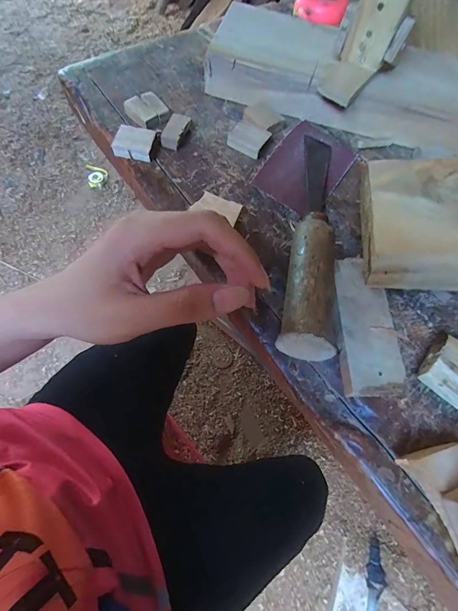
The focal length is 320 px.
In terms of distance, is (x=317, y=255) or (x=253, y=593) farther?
(x=253, y=593)

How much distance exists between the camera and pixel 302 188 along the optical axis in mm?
291

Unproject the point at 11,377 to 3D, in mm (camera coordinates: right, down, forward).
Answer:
(-727, 240, 1082)

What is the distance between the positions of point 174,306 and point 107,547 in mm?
329

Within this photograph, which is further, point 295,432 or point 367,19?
point 295,432

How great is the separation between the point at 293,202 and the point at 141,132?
0.487ft

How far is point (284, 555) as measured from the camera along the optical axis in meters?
0.51

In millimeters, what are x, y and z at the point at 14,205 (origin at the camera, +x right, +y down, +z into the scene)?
(-893, -416, 1347)

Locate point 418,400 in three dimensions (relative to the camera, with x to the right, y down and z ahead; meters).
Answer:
(0.131, 0.066, 0.223)

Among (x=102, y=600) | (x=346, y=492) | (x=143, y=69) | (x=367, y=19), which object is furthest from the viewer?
(x=346, y=492)

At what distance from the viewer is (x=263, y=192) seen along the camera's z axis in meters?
0.29

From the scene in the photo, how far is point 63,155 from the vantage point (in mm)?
1443

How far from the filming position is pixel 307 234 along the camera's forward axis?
0.24 metres

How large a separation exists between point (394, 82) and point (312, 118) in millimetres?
80

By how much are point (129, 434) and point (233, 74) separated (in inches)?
20.64

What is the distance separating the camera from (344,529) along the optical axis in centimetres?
94.6

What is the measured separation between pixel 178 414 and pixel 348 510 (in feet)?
1.94

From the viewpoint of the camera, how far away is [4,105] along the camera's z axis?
5.259 ft

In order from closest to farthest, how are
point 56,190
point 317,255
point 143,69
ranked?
point 317,255, point 143,69, point 56,190

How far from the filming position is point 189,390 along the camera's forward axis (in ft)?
3.58

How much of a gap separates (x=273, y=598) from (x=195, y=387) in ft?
2.04

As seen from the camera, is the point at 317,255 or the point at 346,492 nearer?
the point at 317,255

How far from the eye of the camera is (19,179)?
4.552 ft
